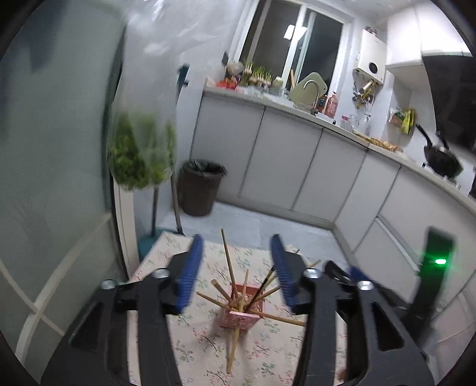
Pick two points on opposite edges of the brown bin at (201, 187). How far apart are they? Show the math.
Real size ~ 36.8 cm
Edges: (185, 213), (207, 160)
Size in the image = sqrt((207 - 185)**2 + (213 - 160)**2) = 57 px
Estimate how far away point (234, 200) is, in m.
1.329
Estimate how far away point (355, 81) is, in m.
1.256
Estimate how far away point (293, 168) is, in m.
1.186
